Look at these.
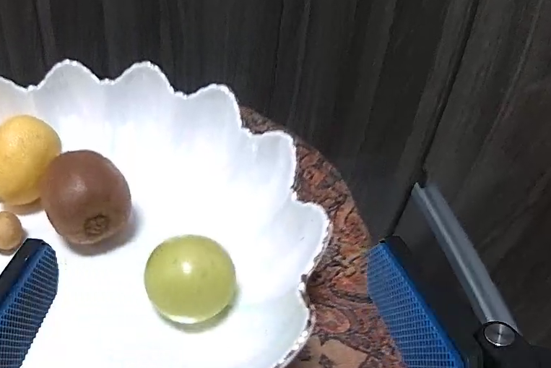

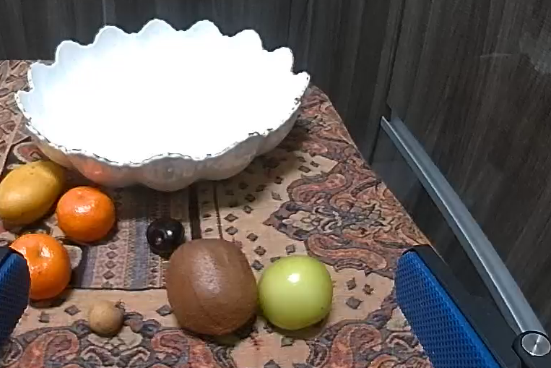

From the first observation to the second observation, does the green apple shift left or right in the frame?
right
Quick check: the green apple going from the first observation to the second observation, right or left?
right
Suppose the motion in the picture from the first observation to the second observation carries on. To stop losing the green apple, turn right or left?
right
